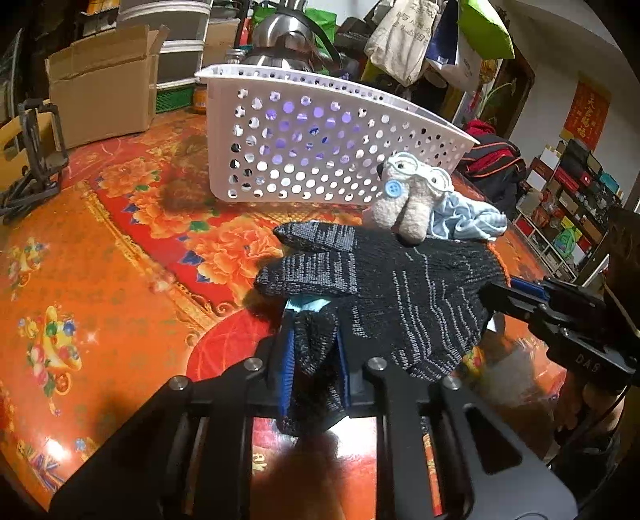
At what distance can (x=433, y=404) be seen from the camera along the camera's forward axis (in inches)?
2.47

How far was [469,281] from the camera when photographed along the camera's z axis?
140 millimetres

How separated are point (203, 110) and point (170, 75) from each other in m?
0.136

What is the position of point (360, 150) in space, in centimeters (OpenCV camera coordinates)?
(4.1, -8.8, 19.6)

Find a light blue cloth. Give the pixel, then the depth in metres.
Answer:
[464, 220], 0.160 metres

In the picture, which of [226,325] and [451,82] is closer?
[226,325]

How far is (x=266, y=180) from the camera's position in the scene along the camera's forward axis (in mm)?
201

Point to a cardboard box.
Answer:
[100,84]

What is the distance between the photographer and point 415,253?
15.0cm

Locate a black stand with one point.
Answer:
(36, 156)

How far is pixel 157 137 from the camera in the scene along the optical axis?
310mm

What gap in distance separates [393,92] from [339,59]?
616mm

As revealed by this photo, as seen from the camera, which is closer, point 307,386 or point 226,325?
point 307,386

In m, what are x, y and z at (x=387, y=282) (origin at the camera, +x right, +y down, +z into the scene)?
(0.042, 0.017, 0.136)

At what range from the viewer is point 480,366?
0.515 ft

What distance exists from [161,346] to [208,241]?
0.095 m

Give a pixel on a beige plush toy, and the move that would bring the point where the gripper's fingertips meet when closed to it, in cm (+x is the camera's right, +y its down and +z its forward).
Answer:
[404,200], offset (6.5, -7.2, 3.3)

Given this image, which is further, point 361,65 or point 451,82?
point 361,65

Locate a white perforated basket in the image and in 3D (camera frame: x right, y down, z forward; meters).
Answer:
[312, 148], at (-0.001, -0.084, 0.185)

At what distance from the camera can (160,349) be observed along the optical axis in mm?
118

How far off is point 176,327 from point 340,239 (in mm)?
119

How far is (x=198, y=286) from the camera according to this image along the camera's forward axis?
0.516 feet

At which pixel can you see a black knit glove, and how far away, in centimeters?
(404,288), 13.5 centimeters
